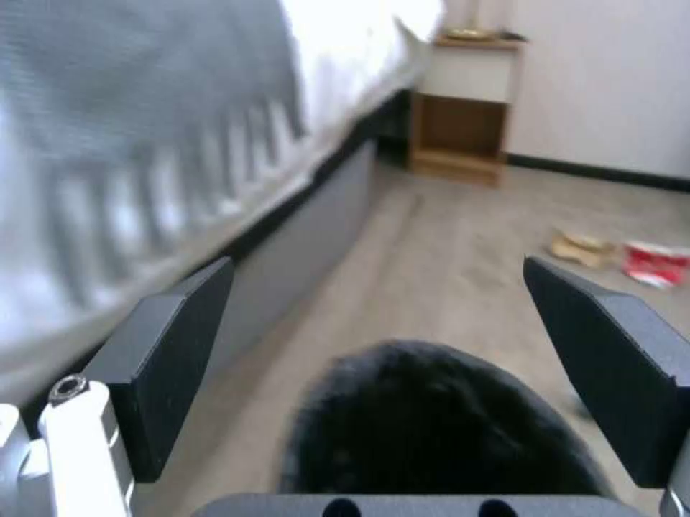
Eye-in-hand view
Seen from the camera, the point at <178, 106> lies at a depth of 39.8 cm.
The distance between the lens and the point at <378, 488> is 37.0 cm.
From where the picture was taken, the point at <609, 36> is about 147.5 cm away.
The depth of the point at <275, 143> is 57.2 cm.
